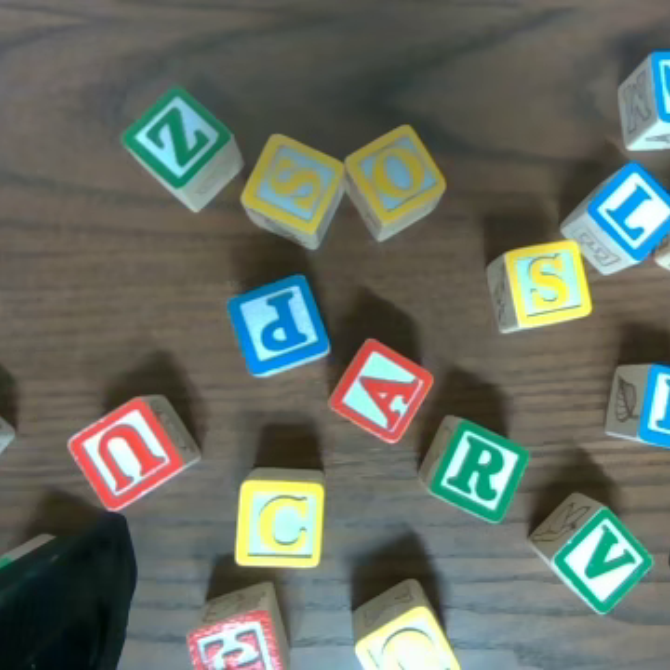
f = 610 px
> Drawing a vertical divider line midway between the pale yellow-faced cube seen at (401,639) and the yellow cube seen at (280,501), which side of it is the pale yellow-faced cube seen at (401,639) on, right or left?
right
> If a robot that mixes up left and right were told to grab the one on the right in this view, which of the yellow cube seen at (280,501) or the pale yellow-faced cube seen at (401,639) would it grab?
the yellow cube
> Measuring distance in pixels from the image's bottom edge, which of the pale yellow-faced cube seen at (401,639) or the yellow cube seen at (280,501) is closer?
the pale yellow-faced cube
